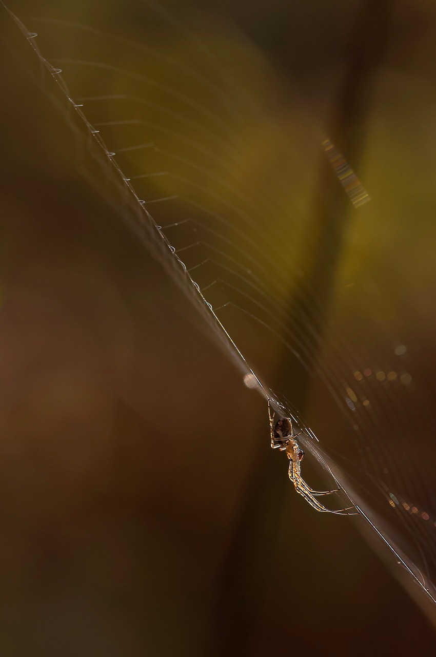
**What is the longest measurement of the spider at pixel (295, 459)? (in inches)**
That's around 0.7 inches.

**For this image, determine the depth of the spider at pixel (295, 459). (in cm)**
The camera is 5.9 centimetres from the spider at pixel (295, 459).

